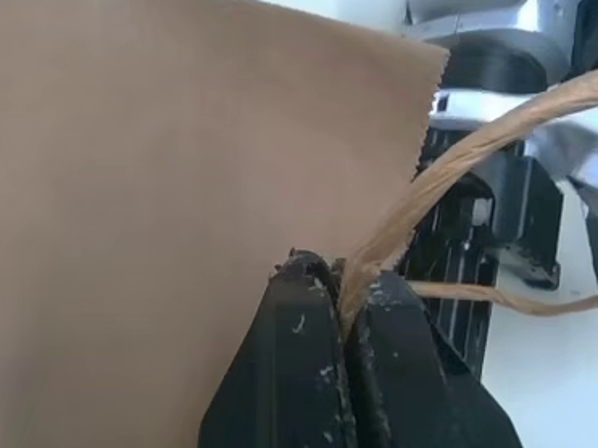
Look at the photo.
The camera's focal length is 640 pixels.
At what distance from the camera does the spot at pixel (273, 208) appear, in centimeters? Answer: 12.7
The spot at pixel (50, 345) to the spot at pixel (348, 141), how far, in centimeters? Answer: 6.9
Distance of the bag at (83, 239) from the lens, in centimeters? Write N/A for anything that's not in the picture. Answer: 12.4
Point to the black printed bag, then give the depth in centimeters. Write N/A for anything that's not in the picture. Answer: N/A
